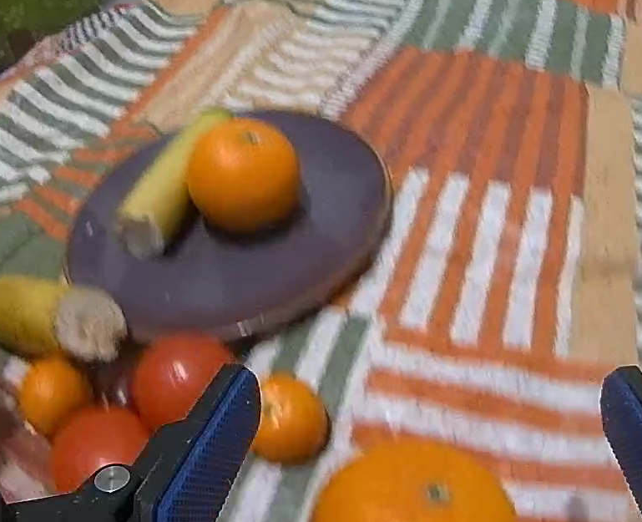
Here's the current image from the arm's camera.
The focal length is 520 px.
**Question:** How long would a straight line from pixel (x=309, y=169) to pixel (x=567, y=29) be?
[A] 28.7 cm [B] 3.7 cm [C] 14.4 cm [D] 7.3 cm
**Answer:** A

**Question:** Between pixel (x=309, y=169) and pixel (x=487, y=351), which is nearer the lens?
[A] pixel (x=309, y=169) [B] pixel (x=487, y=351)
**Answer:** B

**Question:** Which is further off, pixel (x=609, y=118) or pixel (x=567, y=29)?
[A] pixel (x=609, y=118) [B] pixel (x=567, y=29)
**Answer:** B

